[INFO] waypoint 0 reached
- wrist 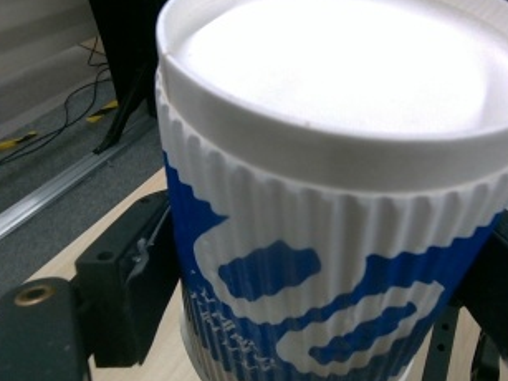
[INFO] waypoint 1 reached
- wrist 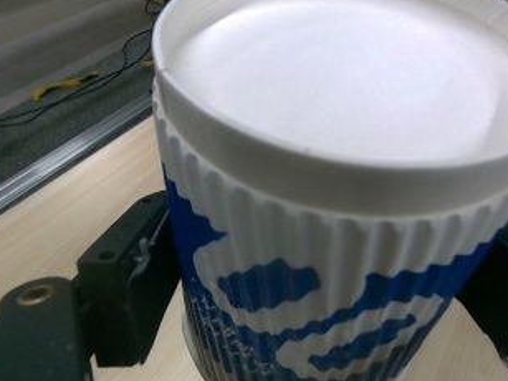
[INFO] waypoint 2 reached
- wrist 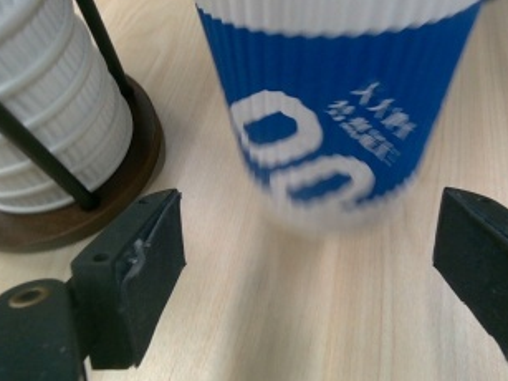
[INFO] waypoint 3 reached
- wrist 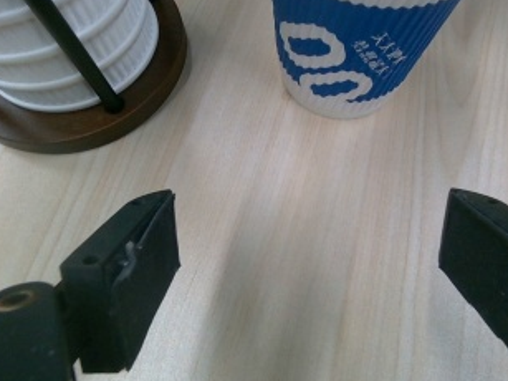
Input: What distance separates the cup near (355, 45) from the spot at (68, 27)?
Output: 0.09 meters
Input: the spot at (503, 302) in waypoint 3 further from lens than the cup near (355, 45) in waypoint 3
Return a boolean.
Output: False
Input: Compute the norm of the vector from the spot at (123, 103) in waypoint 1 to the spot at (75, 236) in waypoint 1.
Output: 1.27 meters
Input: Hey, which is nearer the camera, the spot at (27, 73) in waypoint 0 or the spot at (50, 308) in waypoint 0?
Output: The spot at (50, 308) in waypoint 0
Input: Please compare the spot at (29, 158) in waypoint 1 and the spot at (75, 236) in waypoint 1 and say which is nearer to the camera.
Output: The spot at (75, 236) in waypoint 1
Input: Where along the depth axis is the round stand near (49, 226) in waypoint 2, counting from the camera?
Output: 0.16 meters
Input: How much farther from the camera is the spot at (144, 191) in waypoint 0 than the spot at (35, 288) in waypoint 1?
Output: 0.53 meters
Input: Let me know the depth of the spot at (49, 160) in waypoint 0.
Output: 1.52 meters
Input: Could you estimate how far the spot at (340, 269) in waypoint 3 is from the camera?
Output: 0.14 meters
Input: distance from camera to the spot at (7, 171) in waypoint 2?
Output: 0.13 meters
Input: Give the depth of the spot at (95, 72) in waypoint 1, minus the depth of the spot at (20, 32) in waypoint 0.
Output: 0.26 meters
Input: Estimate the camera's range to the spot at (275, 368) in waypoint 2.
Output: 0.14 meters
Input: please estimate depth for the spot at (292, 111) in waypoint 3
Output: 0.17 meters
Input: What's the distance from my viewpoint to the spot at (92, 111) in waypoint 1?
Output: 1.53 meters
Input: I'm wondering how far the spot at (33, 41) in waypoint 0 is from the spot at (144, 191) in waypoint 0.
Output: 1.32 meters
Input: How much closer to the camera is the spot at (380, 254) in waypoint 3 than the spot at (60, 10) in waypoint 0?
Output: 1.39 meters
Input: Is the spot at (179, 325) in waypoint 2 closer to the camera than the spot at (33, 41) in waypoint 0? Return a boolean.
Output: True
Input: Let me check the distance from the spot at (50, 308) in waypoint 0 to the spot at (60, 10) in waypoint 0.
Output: 1.82 meters
